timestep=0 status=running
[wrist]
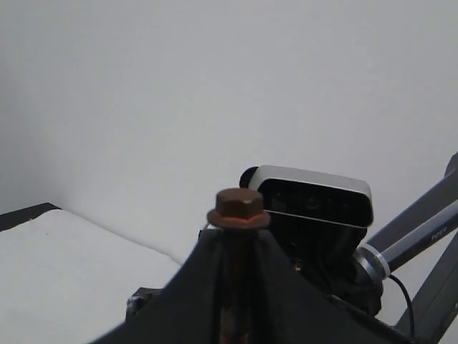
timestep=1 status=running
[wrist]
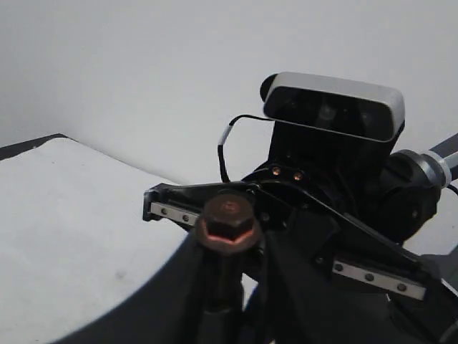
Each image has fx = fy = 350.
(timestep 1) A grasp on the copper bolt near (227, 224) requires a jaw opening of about 1.8 cm.
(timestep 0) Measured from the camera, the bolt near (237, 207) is 10.5 cm away.
